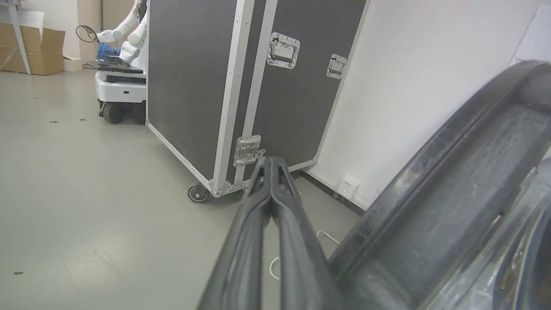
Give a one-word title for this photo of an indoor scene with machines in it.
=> Robotics
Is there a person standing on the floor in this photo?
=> No, nobody is visible in the photo.
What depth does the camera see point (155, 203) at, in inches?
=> about 38.4 inches
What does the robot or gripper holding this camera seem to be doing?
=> Possibly moving around a room, holding nothing
